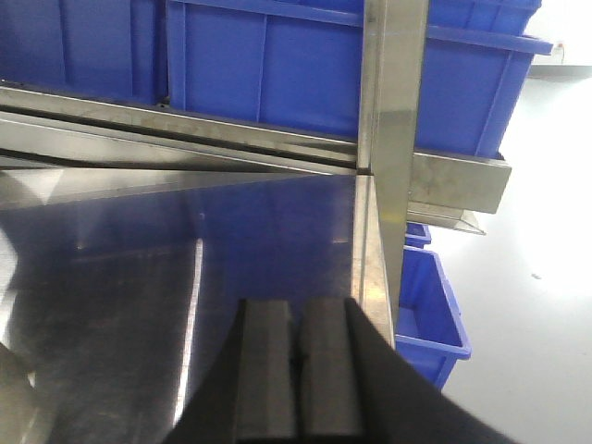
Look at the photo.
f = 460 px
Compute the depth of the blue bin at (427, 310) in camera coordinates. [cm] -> 125.5 centimetres
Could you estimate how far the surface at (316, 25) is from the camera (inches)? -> 21.0 inches
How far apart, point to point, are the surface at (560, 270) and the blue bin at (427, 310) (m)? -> 1.171 metres
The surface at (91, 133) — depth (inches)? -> 22.9 inches
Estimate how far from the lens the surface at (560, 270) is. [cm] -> 208.2 centimetres
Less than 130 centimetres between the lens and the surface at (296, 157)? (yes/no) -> Yes
